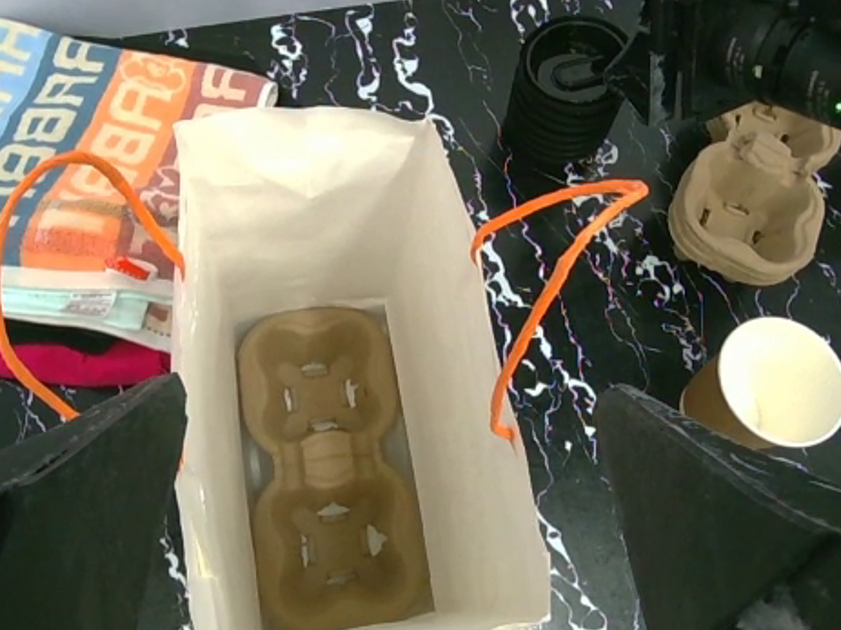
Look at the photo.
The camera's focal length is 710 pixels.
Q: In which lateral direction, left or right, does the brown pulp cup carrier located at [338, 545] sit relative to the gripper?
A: left
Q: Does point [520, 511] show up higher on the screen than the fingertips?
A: no
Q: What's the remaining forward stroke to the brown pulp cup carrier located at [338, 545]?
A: 10.5 centimetres
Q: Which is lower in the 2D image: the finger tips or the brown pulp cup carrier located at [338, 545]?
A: the brown pulp cup carrier located at [338, 545]
